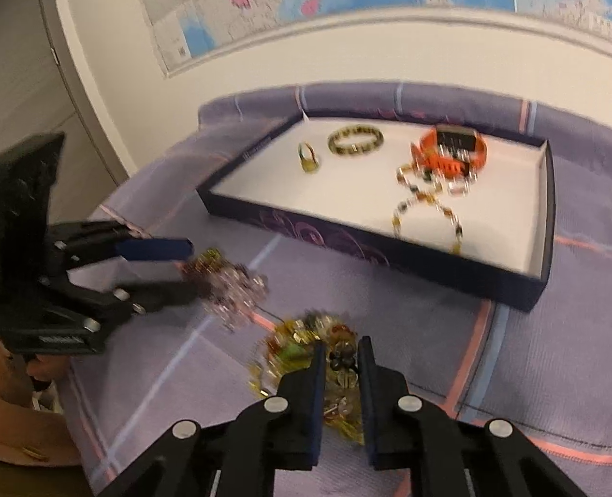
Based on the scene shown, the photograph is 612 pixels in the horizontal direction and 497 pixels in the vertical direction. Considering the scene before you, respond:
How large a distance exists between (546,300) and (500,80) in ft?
0.917

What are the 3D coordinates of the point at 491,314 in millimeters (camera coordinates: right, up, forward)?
(105, -36, 141)

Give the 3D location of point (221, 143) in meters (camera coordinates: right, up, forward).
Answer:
(-0.135, 0.165, 0.434)

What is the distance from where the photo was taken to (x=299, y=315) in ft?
0.591

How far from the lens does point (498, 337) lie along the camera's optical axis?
131 millimetres

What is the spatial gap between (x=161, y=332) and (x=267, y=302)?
0.091m

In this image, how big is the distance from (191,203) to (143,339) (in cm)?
17.6

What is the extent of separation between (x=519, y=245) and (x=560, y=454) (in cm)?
14.0

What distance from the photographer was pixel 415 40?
290 millimetres

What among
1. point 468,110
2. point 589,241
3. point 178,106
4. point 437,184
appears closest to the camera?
point 589,241

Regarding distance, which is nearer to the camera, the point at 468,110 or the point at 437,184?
the point at 437,184

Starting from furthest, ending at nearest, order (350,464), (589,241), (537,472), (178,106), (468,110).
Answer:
(178,106)
(468,110)
(589,241)
(350,464)
(537,472)

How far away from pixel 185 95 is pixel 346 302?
0.733 m

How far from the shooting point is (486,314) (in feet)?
0.467

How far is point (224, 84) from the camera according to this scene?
553 mm

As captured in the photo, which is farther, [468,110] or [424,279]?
[468,110]

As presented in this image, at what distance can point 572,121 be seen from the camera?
0.209m

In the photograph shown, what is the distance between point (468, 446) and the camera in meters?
0.055

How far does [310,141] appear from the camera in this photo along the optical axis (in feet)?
1.149

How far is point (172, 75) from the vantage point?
0.625m

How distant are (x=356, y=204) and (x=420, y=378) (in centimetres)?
15.0

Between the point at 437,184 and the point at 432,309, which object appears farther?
the point at 437,184

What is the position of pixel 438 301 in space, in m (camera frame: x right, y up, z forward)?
(0.077, -0.030, 0.159)
